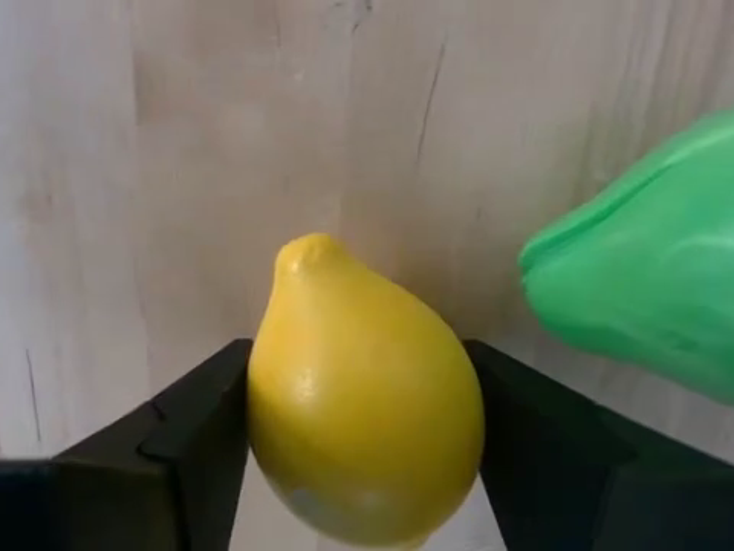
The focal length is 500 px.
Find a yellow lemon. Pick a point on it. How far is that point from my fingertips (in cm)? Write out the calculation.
Where the fingertips would meet: at (367, 366), depth ≈ 11.0 cm
Yellow lemon: at (364, 391), depth ≈ 8.0 cm
Ahead = object depth - fingertip depth = 8.0 - 11.0 = -3.0 cm
Right of the fingertips ≈ -0.3 cm
Down from the fingertips ≈ -0.1 cm
Straight-line distance = sqrt(ahead^2 + right^2 + down^2) = sqrt((-3.0)^2 + (-0.3)^2 + (-0.1)^2) = 3.0 cm
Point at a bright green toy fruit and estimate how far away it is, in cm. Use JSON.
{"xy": [665, 270], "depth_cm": 6.7}
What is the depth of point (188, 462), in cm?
6.2
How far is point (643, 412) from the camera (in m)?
0.116
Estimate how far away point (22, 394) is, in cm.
13.0
